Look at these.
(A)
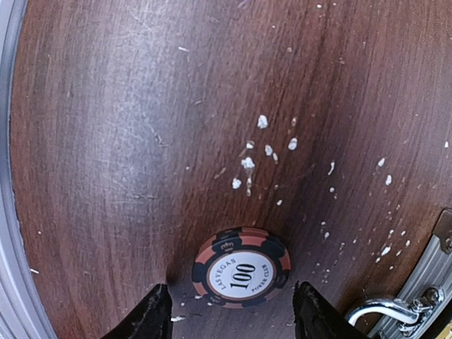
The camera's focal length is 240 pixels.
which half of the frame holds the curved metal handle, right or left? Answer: right
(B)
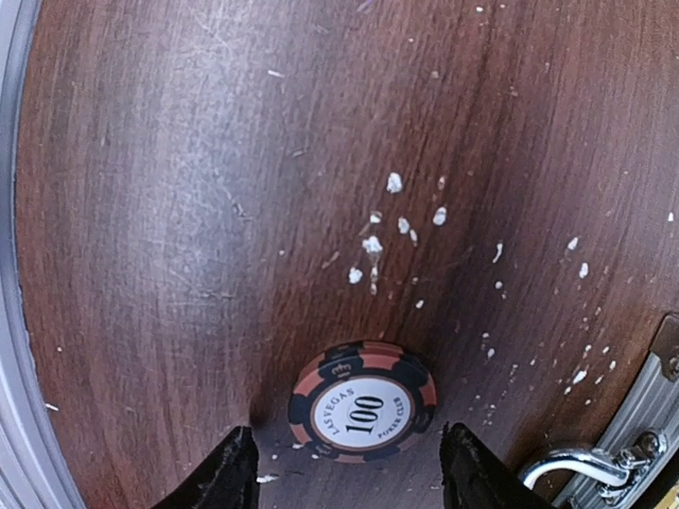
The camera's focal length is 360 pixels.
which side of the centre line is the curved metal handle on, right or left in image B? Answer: right
